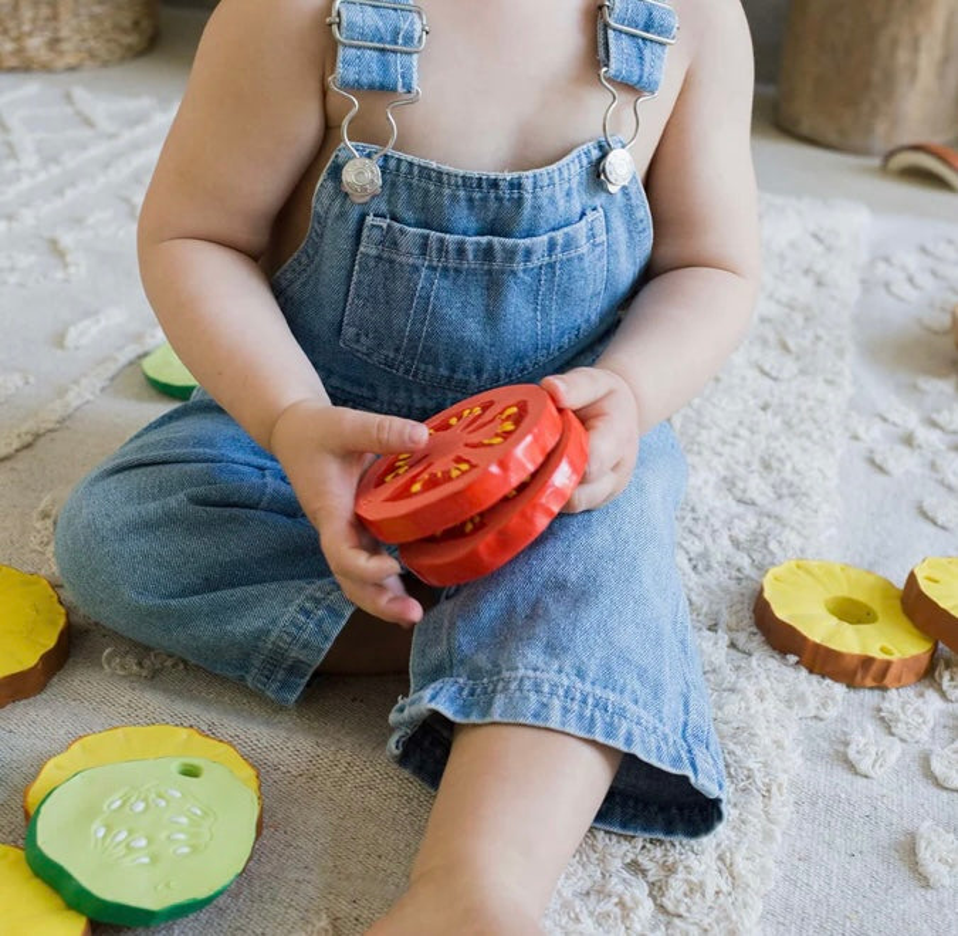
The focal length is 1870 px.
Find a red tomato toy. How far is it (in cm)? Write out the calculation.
Location: (460, 463)
Edges: (365, 524), (552, 404)
Apparent size = sqrt((552 - 365)^2 + (524 - 404)^2) = 222 px
Actual size ≈ 7.1 cm
Distance = focal length * actual size / apparent size = 1870 * 7.1 / 222 = 59.8 cm
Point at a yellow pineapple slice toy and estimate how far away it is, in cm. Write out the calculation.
Location: (842, 624)
Edges: (762, 585), (930, 665)
Apparent size = sqrt((930 - 762)^2 + (665 - 585)^2) = 186 px
Actual size ≈ 7.1 cm
Distance = focal length * actual size / apparent size = 1870 * 7.1 / 186 = 71.4 cm
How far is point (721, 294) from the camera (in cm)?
72.9
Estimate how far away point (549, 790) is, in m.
0.59
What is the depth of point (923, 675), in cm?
71.5
